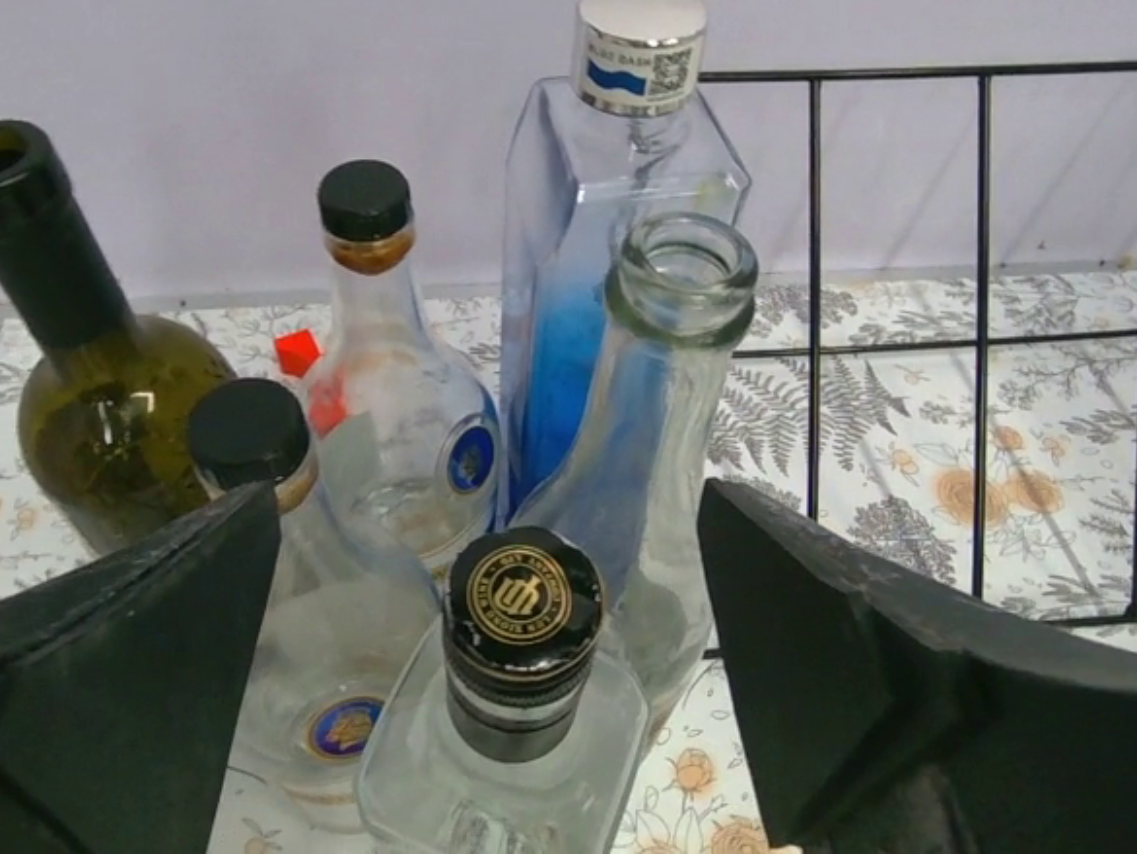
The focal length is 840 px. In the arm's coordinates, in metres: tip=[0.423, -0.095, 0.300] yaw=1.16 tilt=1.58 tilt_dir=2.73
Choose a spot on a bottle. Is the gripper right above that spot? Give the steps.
Bottle: pixel (496, 775)
Going straight down, the gripper lands at: (485, 518)
Offset right in the image ≈ 0.003 m
Offset up in the image ≈ -0.027 m
Image right, in the arm's axes = (cos(yaw), sin(yaw)) = (cos(1.16), sin(1.16)) = (0.399, 0.917)
Image up, in the arm's axes = (-sin(yaw), cos(yaw)) = (-0.917, 0.399)
Move = offset right × image right + offset up × image up = 0.003 × (0.399, 0.917) + (-0.027) × (-0.917, 0.399) = (0.026, -0.008) m
New position = tip + move = (0.423, -0.095) + (0.026, -0.008) = (0.449, -0.103) m
Length of the move = √(0.026² + (-0.008)²) = 0.027 m
Lined up (within 0.02 m)? 0.027 ≥ 0.02, so no
